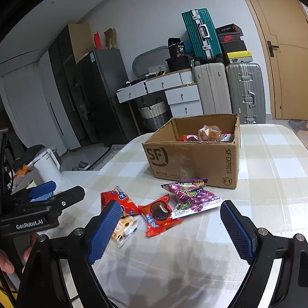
farther one between the purple candy bag at (x=192, y=197) and the open cardboard box at (x=195, y=161):
The open cardboard box.
larger camera distance the red cookie pack at (x=158, y=212) or the point at (x=249, y=97):
The point at (x=249, y=97).
the point at (x=244, y=231) depth value:
6 cm.
the point at (x=102, y=134) camera distance:
247 cm.
farther one between the point at (x=217, y=55) and the point at (x=118, y=138):
The point at (x=118, y=138).
distance the red cookie pack at (x=158, y=212) to the purple candy bag at (x=192, y=197):
7 cm.
the point at (x=108, y=67) depth:
187 cm.
distance from camera to the point at (x=90, y=57):
168 cm.
